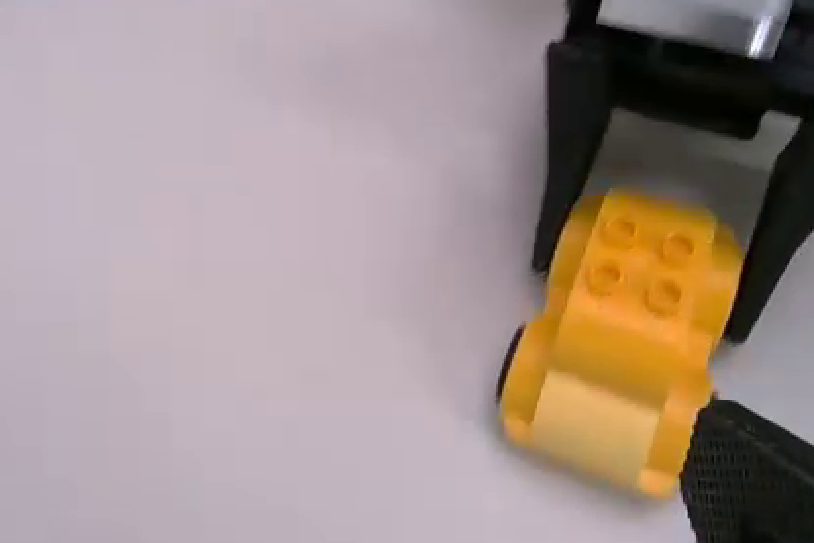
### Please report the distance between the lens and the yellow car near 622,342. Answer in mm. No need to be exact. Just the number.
218

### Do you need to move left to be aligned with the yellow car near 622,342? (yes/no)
No

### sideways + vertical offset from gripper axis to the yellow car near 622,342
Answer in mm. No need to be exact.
right: 87; down: 67

